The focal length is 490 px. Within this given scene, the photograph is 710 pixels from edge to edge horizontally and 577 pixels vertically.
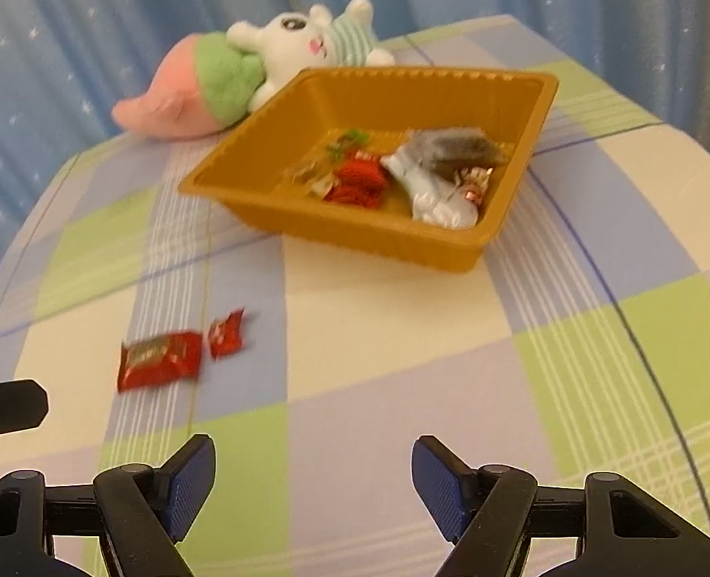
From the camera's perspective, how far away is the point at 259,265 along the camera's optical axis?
0.416 m

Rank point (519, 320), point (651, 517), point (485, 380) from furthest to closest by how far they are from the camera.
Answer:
1. point (519, 320)
2. point (485, 380)
3. point (651, 517)

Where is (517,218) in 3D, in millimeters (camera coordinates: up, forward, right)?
(55, 372, 126)

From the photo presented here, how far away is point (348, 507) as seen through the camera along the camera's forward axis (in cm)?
25.4

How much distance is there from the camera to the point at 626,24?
2.483 feet

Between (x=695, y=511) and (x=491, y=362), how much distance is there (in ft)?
0.497

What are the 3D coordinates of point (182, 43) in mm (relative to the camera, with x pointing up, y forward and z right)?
(326, 573, -218)

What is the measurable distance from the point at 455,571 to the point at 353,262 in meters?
0.332

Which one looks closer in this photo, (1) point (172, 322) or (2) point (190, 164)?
(1) point (172, 322)

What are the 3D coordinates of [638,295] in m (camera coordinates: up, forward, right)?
(-0.001, 0.294, 0.188)

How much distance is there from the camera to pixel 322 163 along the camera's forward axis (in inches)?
19.16

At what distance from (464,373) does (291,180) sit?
275mm

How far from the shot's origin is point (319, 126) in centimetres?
51.8

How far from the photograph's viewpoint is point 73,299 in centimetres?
46.6

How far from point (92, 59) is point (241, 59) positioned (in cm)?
36.8

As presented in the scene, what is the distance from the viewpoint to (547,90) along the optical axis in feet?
1.184

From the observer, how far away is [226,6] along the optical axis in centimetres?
66.5

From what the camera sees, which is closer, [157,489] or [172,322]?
[157,489]

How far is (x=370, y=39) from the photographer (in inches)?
23.61

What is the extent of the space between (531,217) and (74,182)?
26.47 inches

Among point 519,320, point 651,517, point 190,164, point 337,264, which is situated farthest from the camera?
point 190,164

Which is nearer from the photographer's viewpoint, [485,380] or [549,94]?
[485,380]

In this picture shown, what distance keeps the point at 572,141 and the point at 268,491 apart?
0.388 metres
